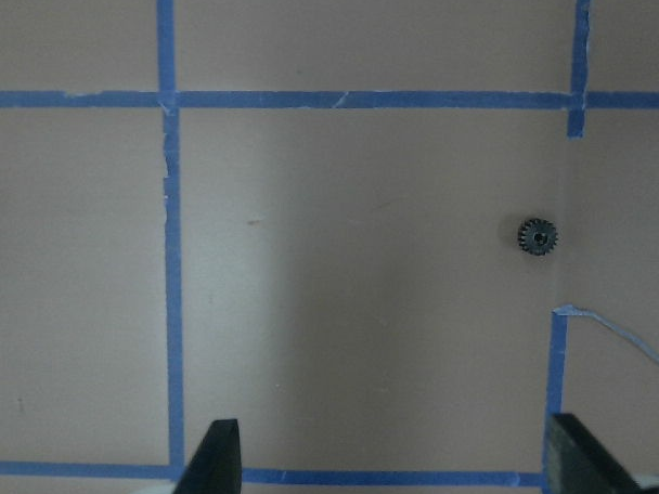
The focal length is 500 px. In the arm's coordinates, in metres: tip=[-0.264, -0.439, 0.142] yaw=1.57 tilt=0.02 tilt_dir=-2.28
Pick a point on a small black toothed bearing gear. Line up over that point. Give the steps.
Small black toothed bearing gear: pixel (538, 237)
Going straight down, the gripper lands at: (375, 314)
Offset right in the picture: about 0.098 m
Offset up in the picture: about 0.047 m
Picture right, in the arm's axes = (cos(yaw), sin(yaw)) = (cos(1.57), sin(1.57)) = (0.001, 1.000)
Picture up, in the arm's axes = (-sin(yaw), cos(yaw)) = (-1.000, 0.001)
Move = offset right * picture right + offset up * picture up = 0.098 * (0.001, 1.000) + 0.047 * (-1.000, 0.001) = (-0.047, 0.098) m
Target = tip + move = (-0.264, -0.439) + (-0.047, 0.098) = (-0.311, -0.341) m
Distance to move = sqrt((-0.047)^2 + 0.098^2) = 0.109 m
Lined up already (within 0.02 m)? 0.109 >= 0.02, so no
